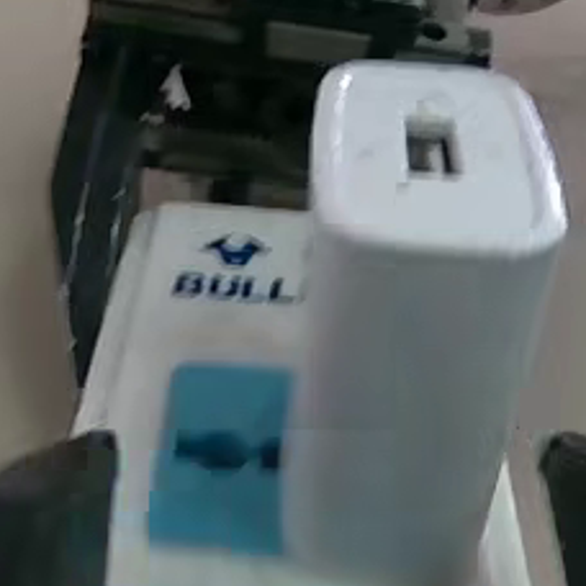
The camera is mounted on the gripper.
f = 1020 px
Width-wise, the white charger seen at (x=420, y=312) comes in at 0.02 meters.
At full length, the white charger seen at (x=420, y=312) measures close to 0.06 meters.
